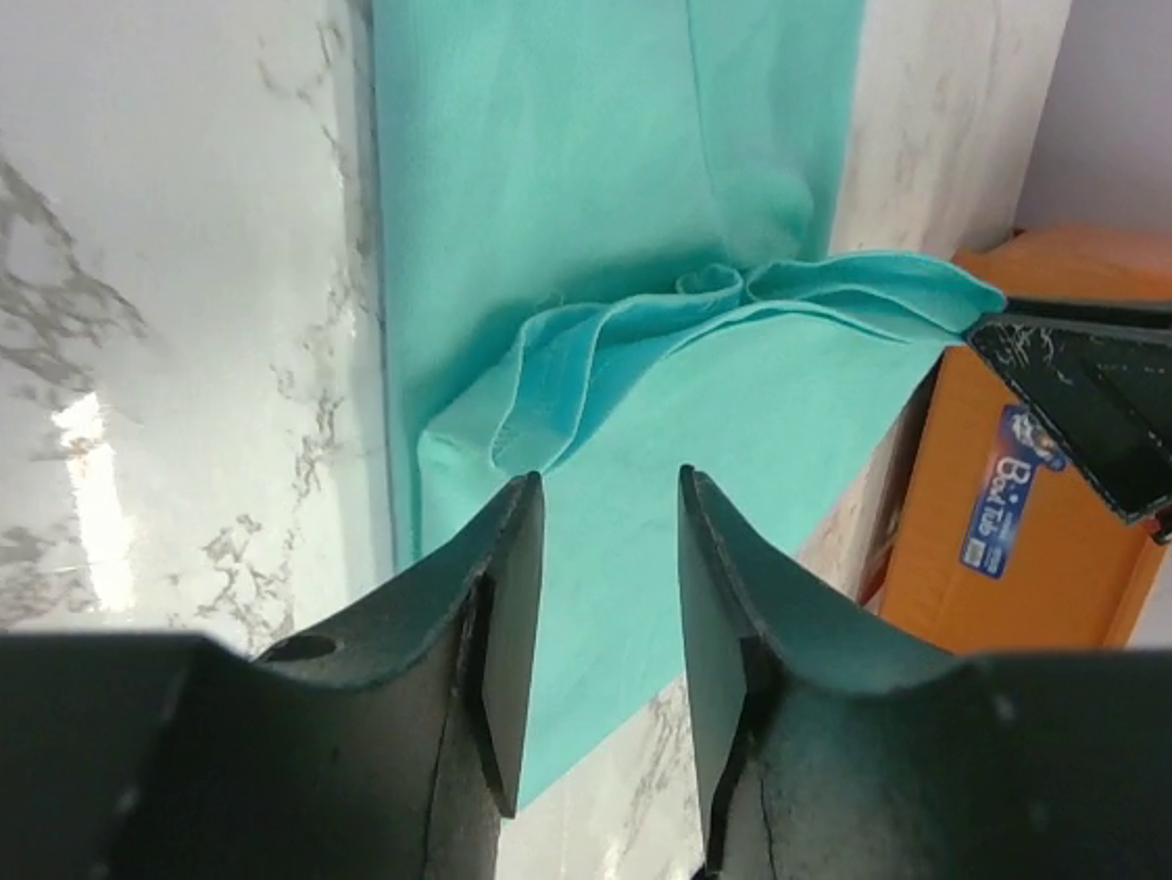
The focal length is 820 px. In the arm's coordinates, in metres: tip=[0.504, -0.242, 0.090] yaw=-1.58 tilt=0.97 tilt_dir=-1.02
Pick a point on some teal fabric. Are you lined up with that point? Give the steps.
Teal fabric: pixel (618, 57)
Spot straight below the gripper: (365, 383)
Offset right in the image: about 0.075 m
Offset up in the image: about 0.069 m
Image right, in the arm's axes = (cos(yaw), sin(yaw)) = (cos(-1.58), sin(-1.58)) = (-0.009, -1.000)
Image up, in the arm's axes = (-sin(yaw), cos(yaw)) = (1.000, -0.009)
Move = offset right * image right + offset up * image up = 0.075 * (-0.009, -1.000) + 0.069 * (1.000, -0.009) = (0.068, -0.076) m
Target = tip + move = (0.504, -0.242) + (0.068, -0.076) = (0.572, -0.318) m
Length of the move = sqrt(0.068^2 + (-0.076)^2) = 0.102 m
Lined up (within 0.02 m)? 0.102 >= 0.02, so no
